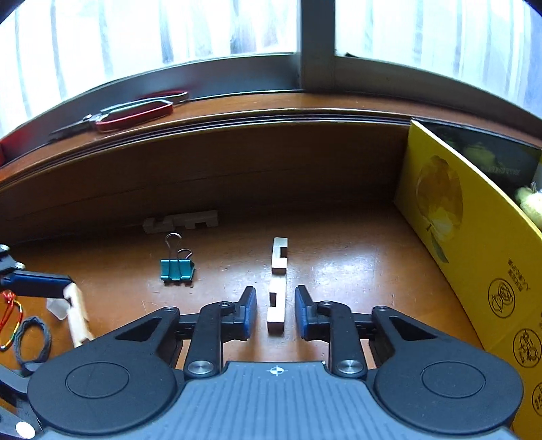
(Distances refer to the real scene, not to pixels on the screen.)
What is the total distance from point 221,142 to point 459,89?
0.365 m

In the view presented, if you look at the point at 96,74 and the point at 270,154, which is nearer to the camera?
the point at 270,154

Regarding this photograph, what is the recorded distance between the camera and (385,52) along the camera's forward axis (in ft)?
1.119

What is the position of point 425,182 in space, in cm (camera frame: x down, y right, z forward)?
(-4.3, 12.6, 18.5)

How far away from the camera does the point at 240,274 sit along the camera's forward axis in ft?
0.616

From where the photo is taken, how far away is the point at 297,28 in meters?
0.224

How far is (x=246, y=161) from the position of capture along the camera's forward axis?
211 mm

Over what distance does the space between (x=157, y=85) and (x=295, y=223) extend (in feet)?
0.858

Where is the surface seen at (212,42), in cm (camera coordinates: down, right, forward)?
(-30.3, -10.2, 31.0)

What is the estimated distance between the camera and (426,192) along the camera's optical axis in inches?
7.30

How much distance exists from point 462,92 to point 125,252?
497 millimetres

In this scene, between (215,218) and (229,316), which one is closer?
(229,316)

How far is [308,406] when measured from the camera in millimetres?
40

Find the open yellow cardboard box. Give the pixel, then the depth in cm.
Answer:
[474,257], 13.5 cm

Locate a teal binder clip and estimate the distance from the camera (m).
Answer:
(177, 269), 0.181 m

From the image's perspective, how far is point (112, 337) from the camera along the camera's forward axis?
6.1 cm

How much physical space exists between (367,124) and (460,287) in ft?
0.512

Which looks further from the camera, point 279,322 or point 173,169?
point 173,169

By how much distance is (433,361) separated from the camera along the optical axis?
4.9 centimetres
